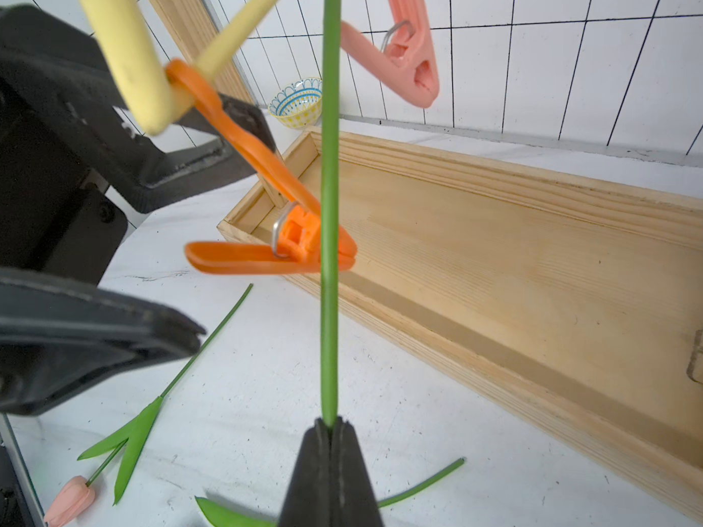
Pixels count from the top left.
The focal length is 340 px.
Pixel <653, 77> is farther from the camera than pixel <469, 370> by 0.09 m.
The estimated depth of pixel <483, 293> from the camera is 0.39 m.
The depth of pixel <499, 254> is 0.41 m.
